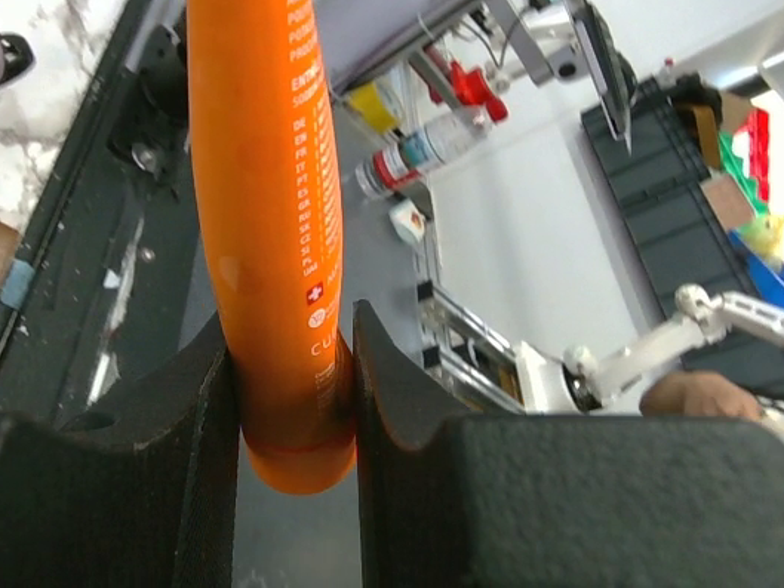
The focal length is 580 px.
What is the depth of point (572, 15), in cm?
63.4
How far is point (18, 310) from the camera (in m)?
0.385
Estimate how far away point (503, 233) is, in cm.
273.5
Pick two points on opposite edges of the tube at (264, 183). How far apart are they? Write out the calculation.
Real size ≈ 2.2 cm
Endpoints: (196, 190), (338, 176)
Size in pixels = √((338 − 196)² + (190 − 176)²) = 143 px
